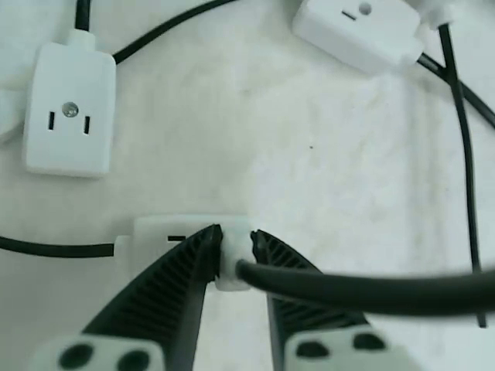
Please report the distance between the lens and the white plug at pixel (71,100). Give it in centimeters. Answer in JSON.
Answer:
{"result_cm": 12.9}
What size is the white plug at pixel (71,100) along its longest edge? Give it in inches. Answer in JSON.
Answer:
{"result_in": 2.3}
